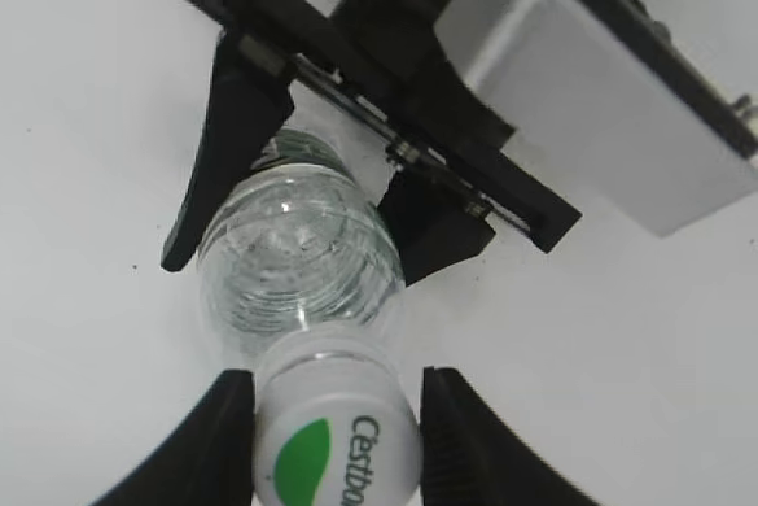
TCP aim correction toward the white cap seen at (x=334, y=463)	0.1 centimetres to the left, then 0.4 centimetres down
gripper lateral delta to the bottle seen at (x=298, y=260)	1.0 centimetres to the left
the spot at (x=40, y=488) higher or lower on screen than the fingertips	lower
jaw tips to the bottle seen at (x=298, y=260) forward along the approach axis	6.4 centimetres
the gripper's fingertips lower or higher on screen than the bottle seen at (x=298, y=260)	lower
